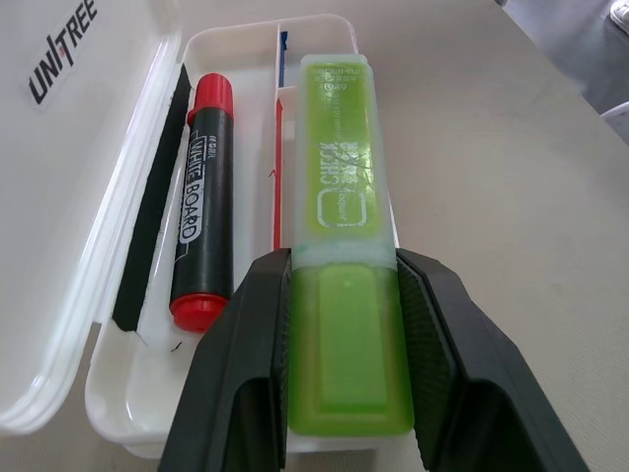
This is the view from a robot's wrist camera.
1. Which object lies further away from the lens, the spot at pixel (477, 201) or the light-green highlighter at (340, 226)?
The spot at pixel (477, 201)
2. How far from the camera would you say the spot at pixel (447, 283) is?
Approx. 8 centimetres
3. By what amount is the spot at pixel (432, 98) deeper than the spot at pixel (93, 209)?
Approx. 6 centimetres
